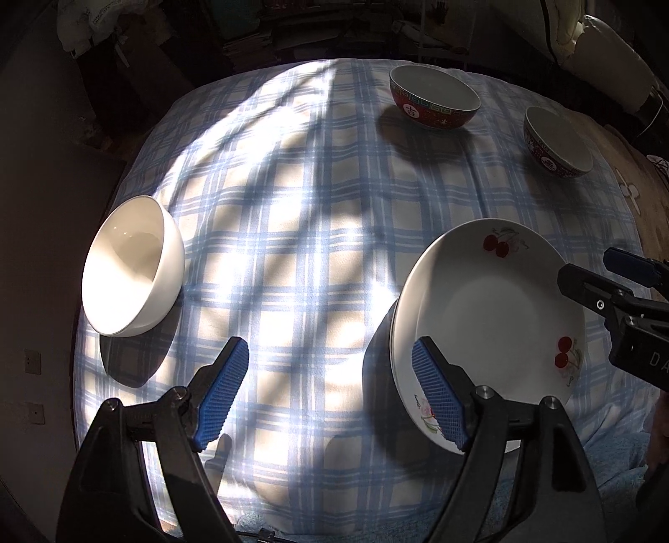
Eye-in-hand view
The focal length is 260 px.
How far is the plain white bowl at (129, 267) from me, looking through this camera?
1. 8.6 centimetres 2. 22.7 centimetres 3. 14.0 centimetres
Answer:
2
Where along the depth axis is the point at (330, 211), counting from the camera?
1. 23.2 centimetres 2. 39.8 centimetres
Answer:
1
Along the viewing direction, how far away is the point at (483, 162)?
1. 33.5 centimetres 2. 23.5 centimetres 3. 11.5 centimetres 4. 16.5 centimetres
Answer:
2
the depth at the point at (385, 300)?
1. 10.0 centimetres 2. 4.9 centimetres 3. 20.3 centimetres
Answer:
3
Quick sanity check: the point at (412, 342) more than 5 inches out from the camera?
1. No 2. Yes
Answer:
2
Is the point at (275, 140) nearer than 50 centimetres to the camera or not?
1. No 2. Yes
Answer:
2
